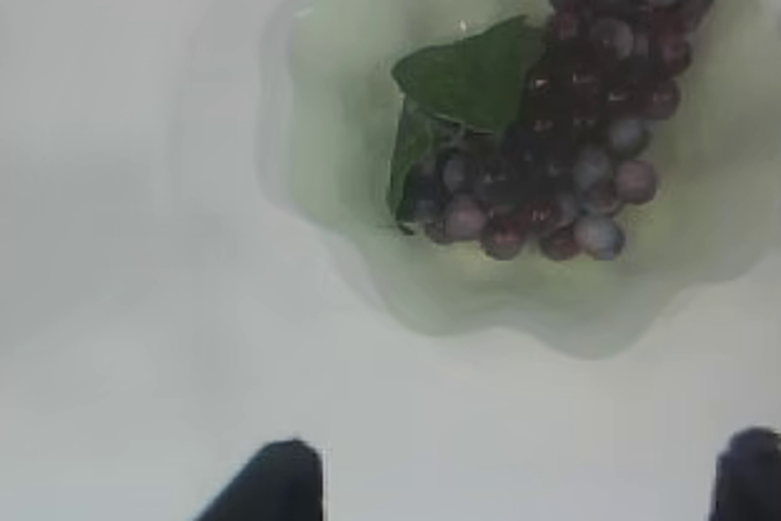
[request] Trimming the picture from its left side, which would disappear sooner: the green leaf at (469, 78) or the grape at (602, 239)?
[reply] the green leaf
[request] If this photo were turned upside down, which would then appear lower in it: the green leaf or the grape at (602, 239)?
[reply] the green leaf
